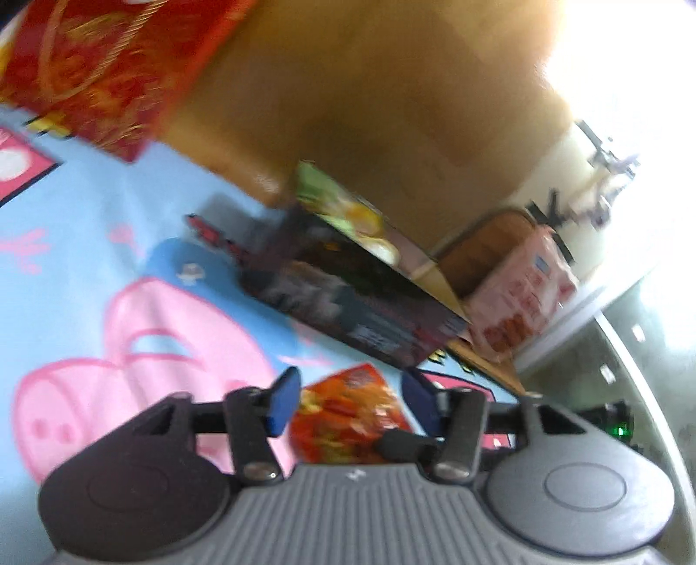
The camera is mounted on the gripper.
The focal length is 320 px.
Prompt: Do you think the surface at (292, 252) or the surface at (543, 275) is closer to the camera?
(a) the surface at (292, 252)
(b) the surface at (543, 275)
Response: a

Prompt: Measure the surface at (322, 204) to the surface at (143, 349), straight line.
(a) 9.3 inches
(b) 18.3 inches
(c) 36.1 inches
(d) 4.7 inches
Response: a

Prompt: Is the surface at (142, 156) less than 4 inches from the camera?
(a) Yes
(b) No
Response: b

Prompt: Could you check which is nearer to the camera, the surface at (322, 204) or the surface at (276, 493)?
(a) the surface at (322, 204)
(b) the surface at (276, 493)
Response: b

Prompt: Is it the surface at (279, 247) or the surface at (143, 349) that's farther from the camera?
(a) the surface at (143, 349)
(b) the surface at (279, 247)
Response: b

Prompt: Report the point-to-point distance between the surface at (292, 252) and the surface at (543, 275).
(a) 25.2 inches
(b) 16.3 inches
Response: b

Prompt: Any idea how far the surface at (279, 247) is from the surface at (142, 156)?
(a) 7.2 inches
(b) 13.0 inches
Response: a

